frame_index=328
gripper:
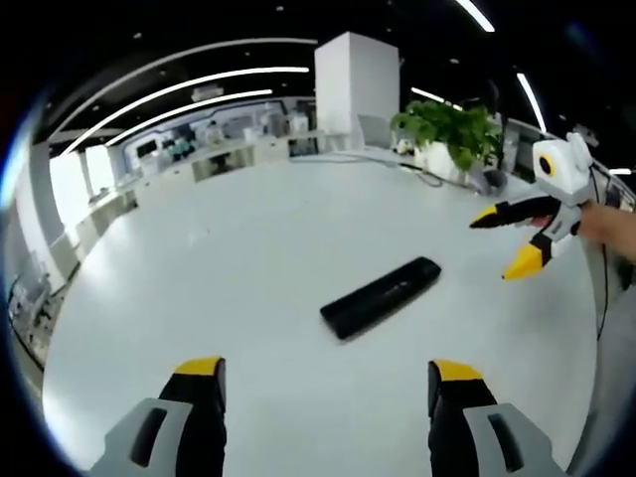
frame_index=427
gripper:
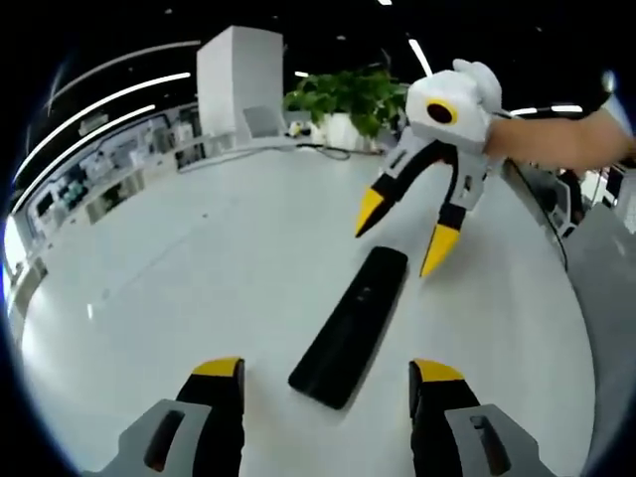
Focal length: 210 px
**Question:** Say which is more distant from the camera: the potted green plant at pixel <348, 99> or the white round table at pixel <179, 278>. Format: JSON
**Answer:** {"value": "potted green plant"}

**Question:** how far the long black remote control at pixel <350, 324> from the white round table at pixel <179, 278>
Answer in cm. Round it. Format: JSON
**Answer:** {"value_cm": 19}

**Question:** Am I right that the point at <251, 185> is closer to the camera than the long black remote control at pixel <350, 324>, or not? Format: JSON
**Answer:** {"value": false}

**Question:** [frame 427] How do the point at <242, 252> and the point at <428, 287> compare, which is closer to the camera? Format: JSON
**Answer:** {"value": "point at <428, 287>"}

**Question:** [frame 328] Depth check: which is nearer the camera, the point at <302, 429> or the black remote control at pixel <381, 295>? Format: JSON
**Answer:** {"value": "point at <302, 429>"}

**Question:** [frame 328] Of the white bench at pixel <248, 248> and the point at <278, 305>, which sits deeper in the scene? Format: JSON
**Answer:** {"value": "white bench at pixel <248, 248>"}

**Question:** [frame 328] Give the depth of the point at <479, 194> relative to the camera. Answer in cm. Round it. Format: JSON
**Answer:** {"value_cm": 52}

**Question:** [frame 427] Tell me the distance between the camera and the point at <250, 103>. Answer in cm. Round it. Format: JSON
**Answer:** {"value_cm": 221}

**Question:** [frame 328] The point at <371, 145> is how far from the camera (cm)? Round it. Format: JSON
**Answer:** {"value_cm": 183}

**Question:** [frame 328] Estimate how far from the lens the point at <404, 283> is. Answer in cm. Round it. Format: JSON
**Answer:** {"value_cm": 22}

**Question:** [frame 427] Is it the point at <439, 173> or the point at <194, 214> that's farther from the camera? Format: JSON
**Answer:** {"value": "point at <439, 173>"}

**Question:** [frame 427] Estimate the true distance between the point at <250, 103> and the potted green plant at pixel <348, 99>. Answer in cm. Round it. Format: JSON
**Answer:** {"value_cm": 269}

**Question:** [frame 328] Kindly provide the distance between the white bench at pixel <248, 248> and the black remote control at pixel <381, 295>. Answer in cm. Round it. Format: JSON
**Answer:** {"value_cm": 20}

